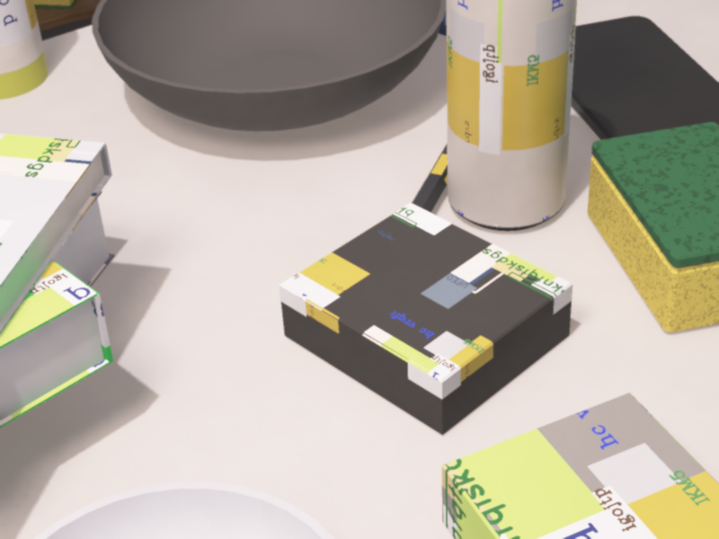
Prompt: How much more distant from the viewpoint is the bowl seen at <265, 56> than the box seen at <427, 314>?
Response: approximately 8.7 in

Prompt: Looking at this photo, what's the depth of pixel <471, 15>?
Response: approximately 20.2 in

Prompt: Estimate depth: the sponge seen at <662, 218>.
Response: approximately 20.0 in

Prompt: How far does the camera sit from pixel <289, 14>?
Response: approximately 28.7 in

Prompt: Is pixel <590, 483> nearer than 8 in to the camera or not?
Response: no

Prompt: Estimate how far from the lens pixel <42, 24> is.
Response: approximately 92.0 in

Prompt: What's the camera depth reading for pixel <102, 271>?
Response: approximately 22.2 in

